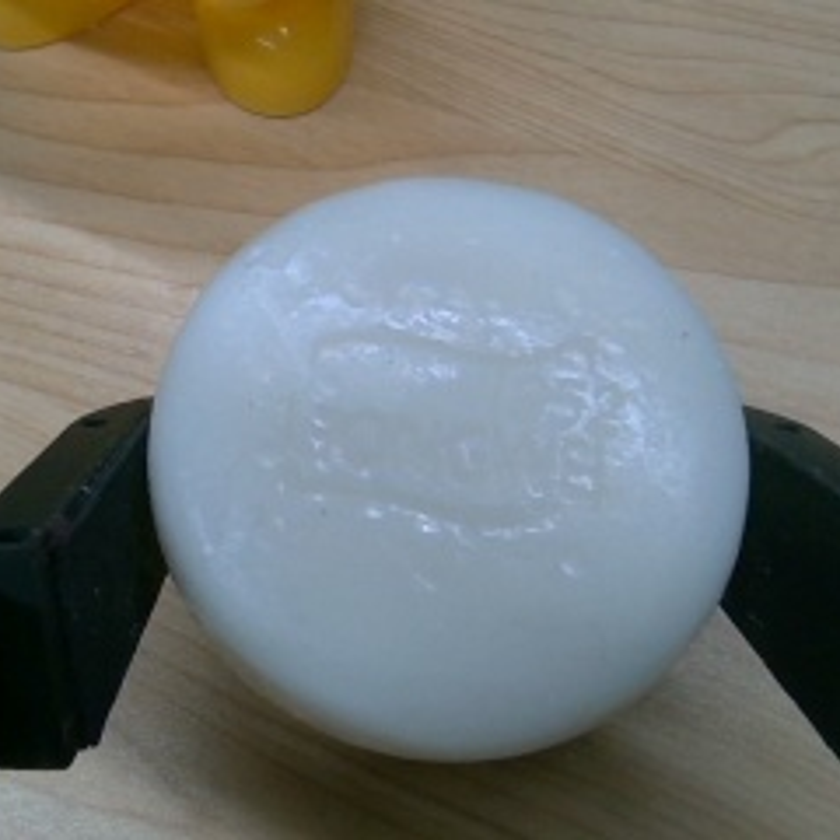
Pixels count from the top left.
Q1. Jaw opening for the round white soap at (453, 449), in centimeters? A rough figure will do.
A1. around 6 cm

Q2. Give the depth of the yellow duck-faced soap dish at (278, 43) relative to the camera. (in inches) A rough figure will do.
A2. around 6 in

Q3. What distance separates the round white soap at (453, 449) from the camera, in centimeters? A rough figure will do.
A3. around 7 cm

